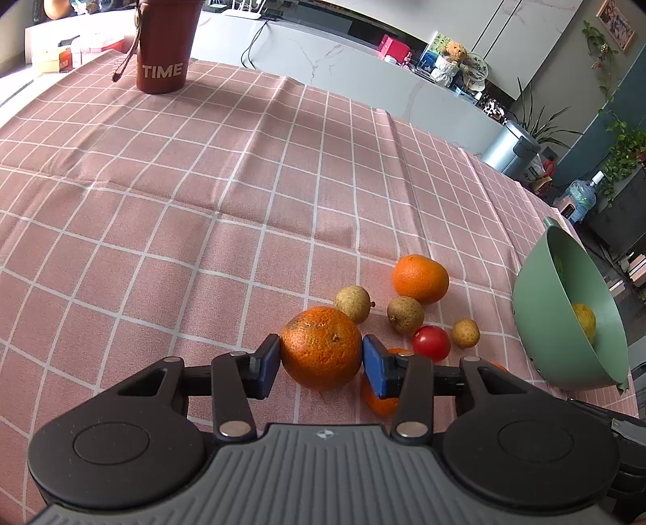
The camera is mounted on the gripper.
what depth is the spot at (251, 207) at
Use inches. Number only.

8.9

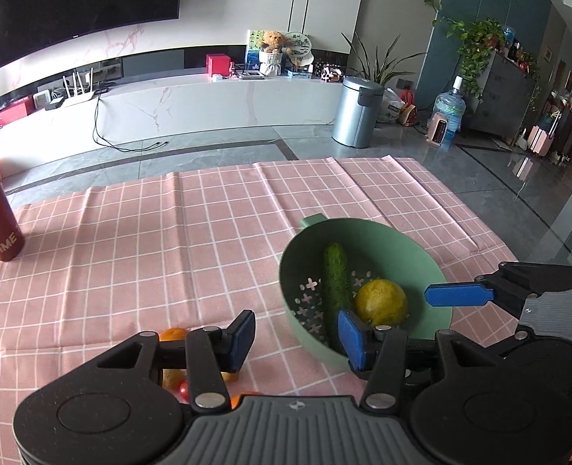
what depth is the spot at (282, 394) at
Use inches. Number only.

10.4

